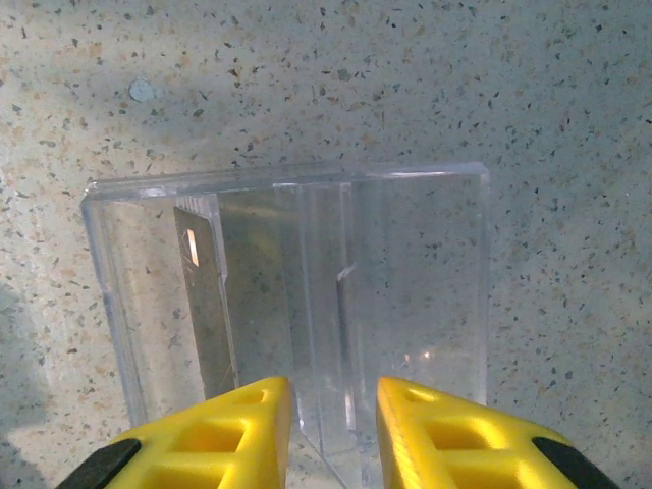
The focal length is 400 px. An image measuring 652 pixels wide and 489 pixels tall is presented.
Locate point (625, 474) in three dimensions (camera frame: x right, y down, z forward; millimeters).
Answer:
(157, 119, 208)

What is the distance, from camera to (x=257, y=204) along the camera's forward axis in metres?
0.150

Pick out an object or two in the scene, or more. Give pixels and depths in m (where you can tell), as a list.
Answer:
- dark card [202, 311]: 0.156 m
- clear plastic box [408, 296]

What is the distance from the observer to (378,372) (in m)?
0.173

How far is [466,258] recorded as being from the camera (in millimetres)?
168

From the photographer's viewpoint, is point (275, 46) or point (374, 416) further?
point (374, 416)

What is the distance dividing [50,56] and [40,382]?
119mm

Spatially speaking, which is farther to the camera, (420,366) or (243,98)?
(420,366)

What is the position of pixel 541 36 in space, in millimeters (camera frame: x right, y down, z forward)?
(83, -82, 152)

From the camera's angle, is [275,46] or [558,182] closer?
[275,46]

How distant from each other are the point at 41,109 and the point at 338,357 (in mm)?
142

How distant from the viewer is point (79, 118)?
0.136 metres

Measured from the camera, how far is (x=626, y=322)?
188 millimetres

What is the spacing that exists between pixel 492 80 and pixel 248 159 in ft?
0.324

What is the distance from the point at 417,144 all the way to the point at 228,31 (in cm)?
7.9

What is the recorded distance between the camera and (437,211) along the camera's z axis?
0.161 meters

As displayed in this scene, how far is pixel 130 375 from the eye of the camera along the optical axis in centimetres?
15.8

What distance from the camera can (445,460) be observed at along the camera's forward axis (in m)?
0.057
